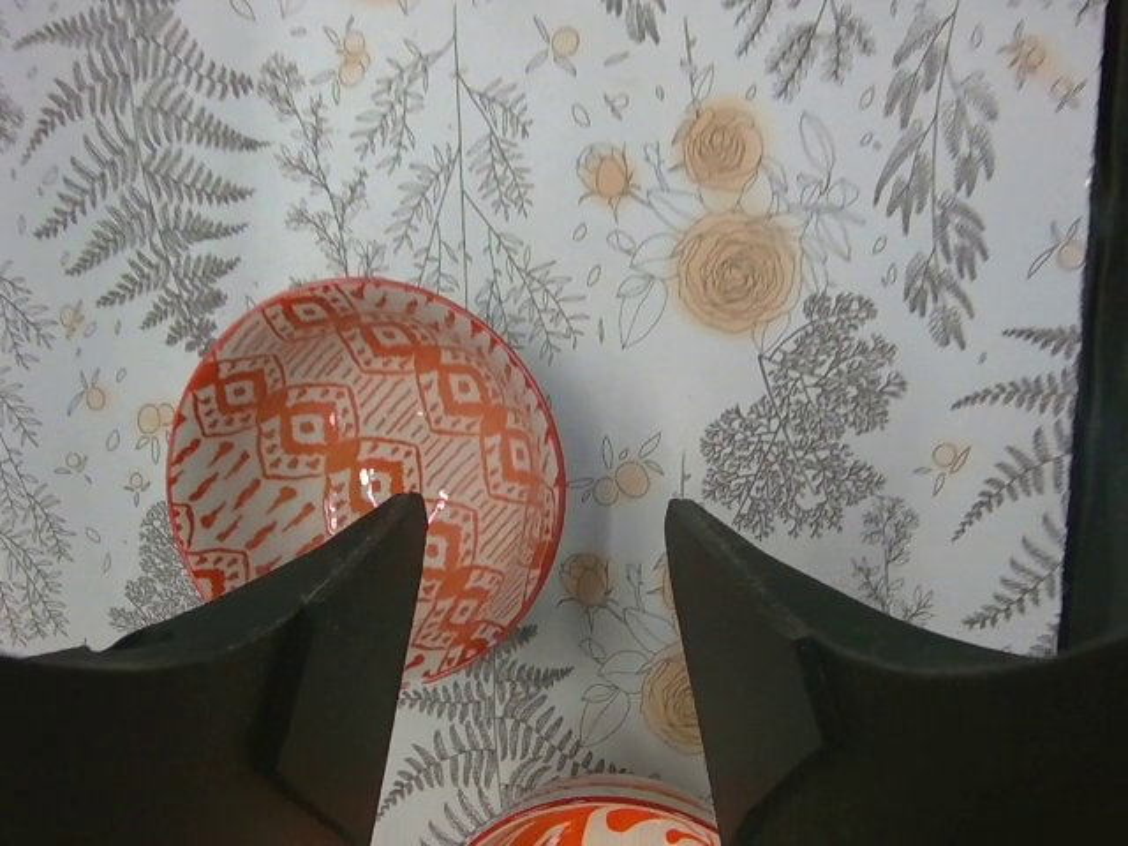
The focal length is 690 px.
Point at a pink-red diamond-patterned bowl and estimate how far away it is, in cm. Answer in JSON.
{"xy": [367, 450], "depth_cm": 24.0}
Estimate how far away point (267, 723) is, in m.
0.070
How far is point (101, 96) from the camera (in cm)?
25.9
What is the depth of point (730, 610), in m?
0.096
